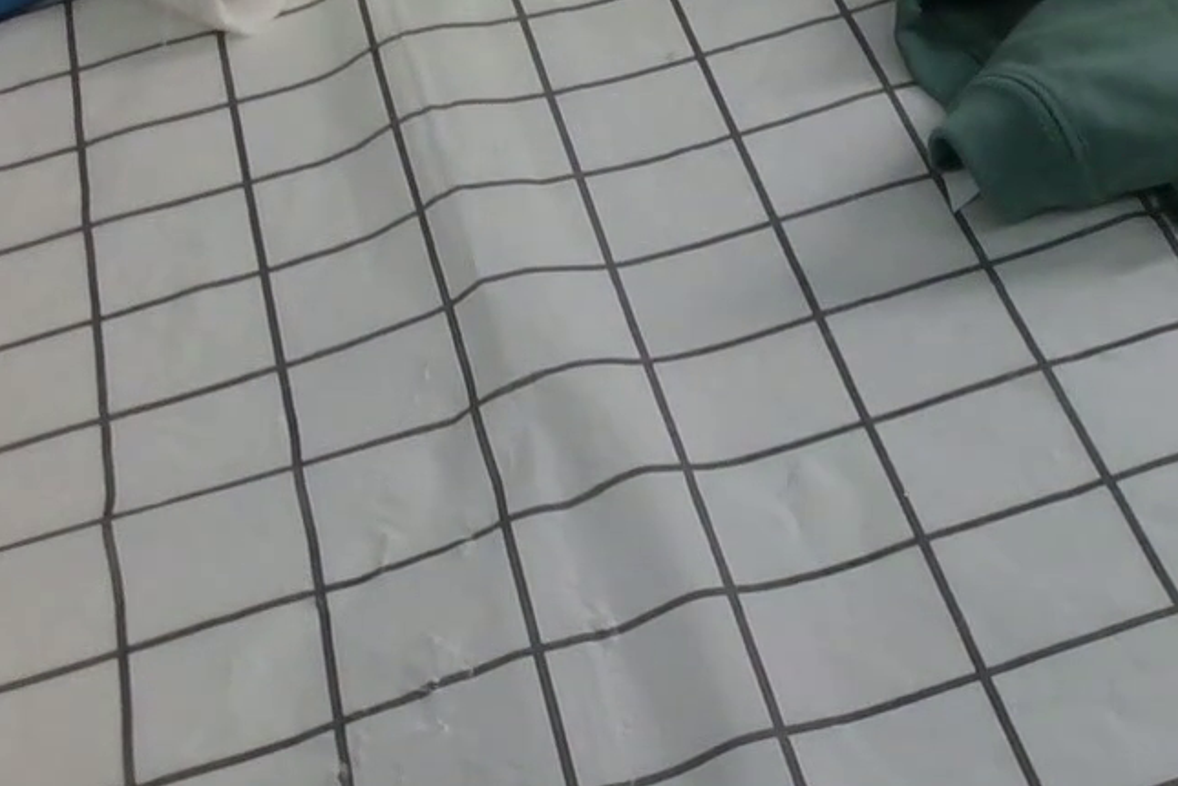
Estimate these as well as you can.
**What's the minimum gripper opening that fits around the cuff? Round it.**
1 in

